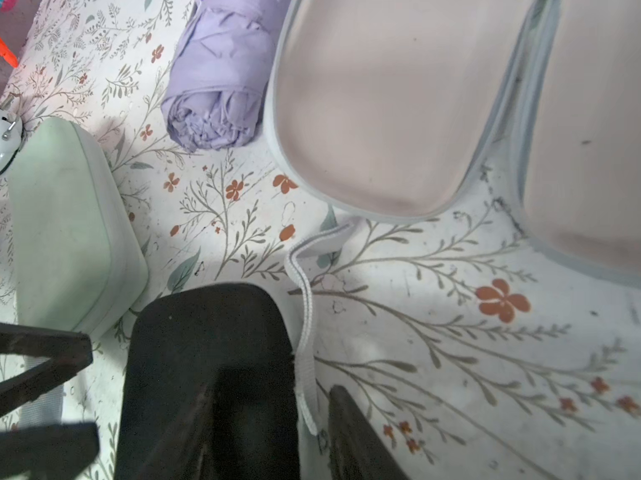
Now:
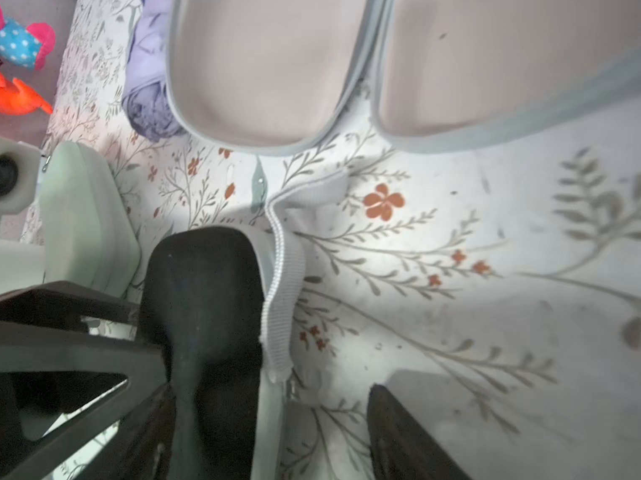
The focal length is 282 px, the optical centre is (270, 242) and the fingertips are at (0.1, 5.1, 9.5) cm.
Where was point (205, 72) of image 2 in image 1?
[302, 99]
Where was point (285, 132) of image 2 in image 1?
[380, 191]
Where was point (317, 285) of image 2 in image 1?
[410, 375]
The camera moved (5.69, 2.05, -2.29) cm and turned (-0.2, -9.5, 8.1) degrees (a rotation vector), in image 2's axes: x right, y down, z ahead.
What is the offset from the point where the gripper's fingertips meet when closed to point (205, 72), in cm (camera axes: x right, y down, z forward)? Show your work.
Match in image 1: (302, 99)
Lens distortion: small
Corrected for the turn = (302, 99) rotated by (0.2, 9.5, -8.1) degrees = (329, 87)
Disparity in x = 329 - 205 = 124 px
Pixels from centre = 329 - 270 = 59 px
Depth = (focal length × move right - pixels from centre × move ahead) / disparity = (282 × 5.69 - 59 × (-2.29)) / 124 = (1604.58 - (-135.11)) / 124 = 1739.69 / 124 = 14.0 cm
Right of the camera ≈ -3.2 cm
Down from the camera ≈ -7.9 cm
From the fingertips = (right, down, depth) - fingertips = (-3.2, -7.9, 14.0) - (0.1, 5.1, 9.5) = (-3.3, -13.0, 4.5) cm
Is that point where the fingertips would close? no
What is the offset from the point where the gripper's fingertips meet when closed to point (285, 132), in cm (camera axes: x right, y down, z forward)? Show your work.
Match in image 1: (380, 191)
Lens distortion: small
Corrected for the turn = (380, 191) rotated by (0.2, 9.5, -8.1) degrees = (429, 166)
Disparity in x = 429 - 285 = 144 px
Pixels from centre = 429 - 270 = 159 px
Depth = (focal length × move right - pixels from centre × move ahead) / disparity = (282 × 5.69 - 159 × (-2.29)) / 144 = (1604.58 - (-364.11)) / 144 = 1968.69 / 144 = 13.7 cm
Right of the camera ≈ 0.7 cm
Down from the camera ≈ -5.0 cm
From the fingertips = (right, down, depth) - fingertips = (0.7, -5.0, 13.7) - (0.1, 5.1, 9.5) = (0.6, -10.1, 4.2) cm
Is that point where the fingertips would close? no
